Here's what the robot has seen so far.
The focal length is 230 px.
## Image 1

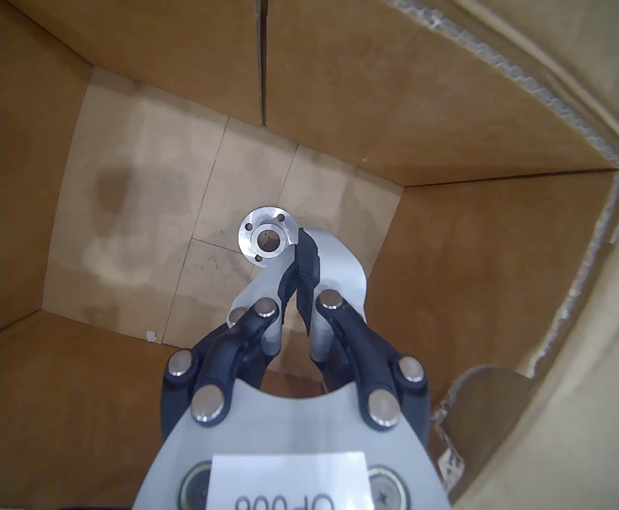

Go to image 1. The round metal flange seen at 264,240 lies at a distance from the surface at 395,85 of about six inches.
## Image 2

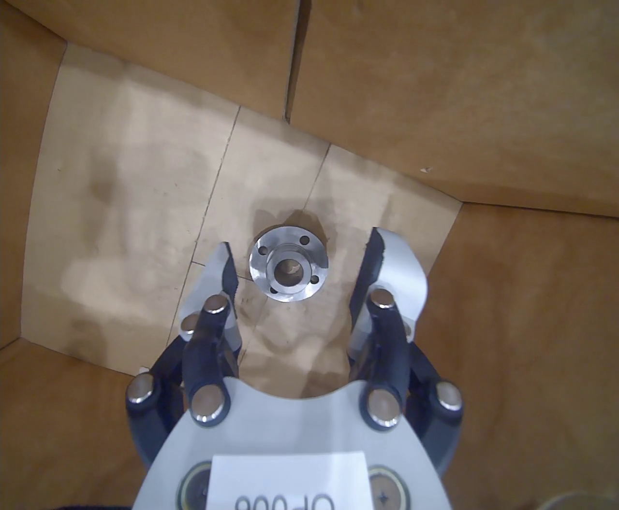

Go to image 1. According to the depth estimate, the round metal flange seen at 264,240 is eight inches from the camera.
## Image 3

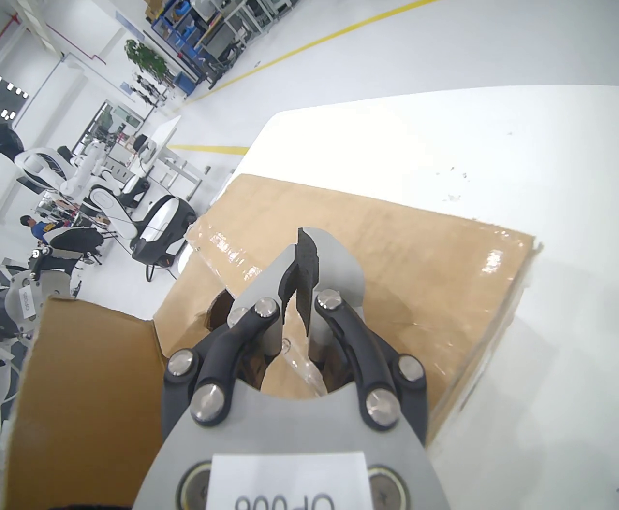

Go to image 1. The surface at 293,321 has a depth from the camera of nine inches.
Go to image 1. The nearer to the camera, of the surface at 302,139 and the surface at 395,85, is the surface at 395,85.
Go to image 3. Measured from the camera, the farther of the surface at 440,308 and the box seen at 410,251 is the box seen at 410,251.
